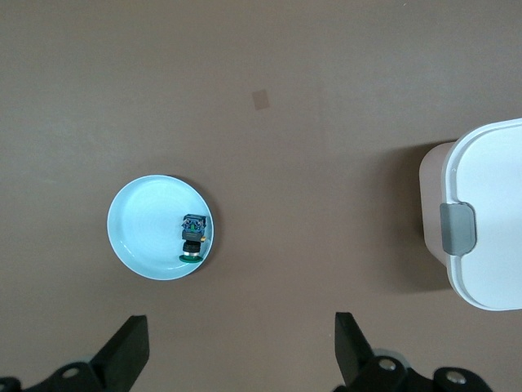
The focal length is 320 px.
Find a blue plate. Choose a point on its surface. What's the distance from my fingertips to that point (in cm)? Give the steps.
Where the fingertips would meet: at (243, 319), depth ≈ 16.4 cm
Blue plate: at (148, 211), depth ≈ 55.0 cm
Ahead = object depth - fingertip depth = 55.0 - 16.4 = 38.6 cm
Right of the fingertips ≈ -19.1 cm
Down from the fingertips ≈ -4.1 cm
Total distance = √(ahead² + right² + down²) = √(38.6² + (-19.1)² + (-4.1)²) = 43.3 cm
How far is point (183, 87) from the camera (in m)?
0.52
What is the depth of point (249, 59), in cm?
50.5
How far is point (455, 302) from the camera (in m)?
0.55
